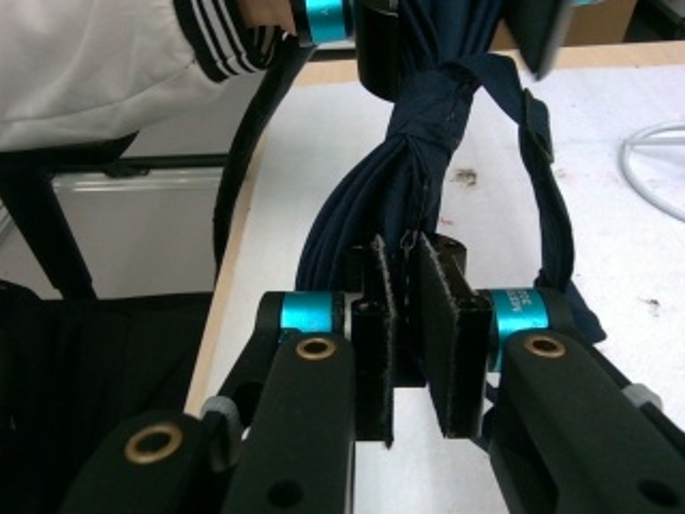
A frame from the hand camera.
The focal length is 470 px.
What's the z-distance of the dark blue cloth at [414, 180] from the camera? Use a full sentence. From where the picture was taken, the dark blue cloth at [414, 180] is about 11.1 centimetres away.
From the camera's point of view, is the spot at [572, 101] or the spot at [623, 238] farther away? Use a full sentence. Comparing how far the spot at [623, 238] and the spot at [572, 101] are from the camera, the farther is the spot at [572, 101].
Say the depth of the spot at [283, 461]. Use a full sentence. Along the camera's viewing axis, the spot at [283, 461] is 5.0 centimetres out.
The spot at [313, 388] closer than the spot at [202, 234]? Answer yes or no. yes
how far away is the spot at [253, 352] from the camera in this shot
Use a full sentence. The distance from the camera to the spot at [253, 352] is 8.0 centimetres.
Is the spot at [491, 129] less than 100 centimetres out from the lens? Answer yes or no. yes
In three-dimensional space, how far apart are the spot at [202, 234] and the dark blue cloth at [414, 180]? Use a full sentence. Taking depth into account, the spot at [202, 234] and the dark blue cloth at [414, 180] are 129.8 centimetres apart.
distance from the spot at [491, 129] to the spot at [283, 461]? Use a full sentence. The real-world distance between the spot at [491, 129] and the spot at [283, 461] is approximately 41.0 centimetres.
